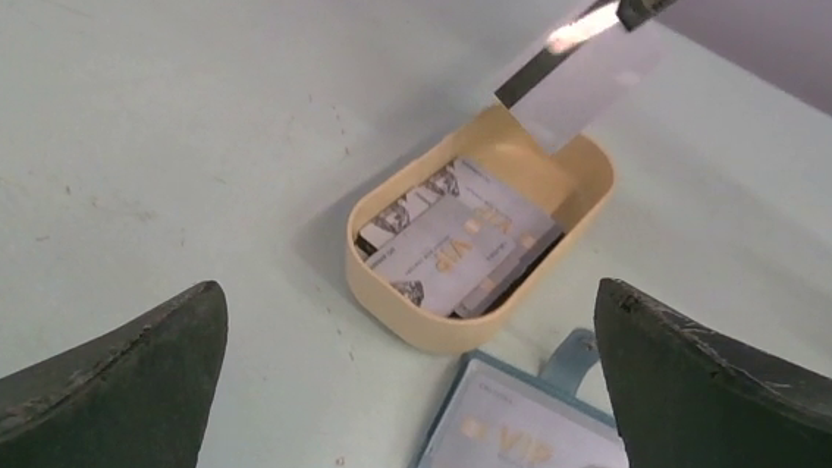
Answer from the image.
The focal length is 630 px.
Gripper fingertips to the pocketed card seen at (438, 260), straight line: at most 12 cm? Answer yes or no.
no
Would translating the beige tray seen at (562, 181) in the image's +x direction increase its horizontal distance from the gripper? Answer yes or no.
yes
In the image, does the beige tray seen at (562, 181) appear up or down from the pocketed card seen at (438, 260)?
up
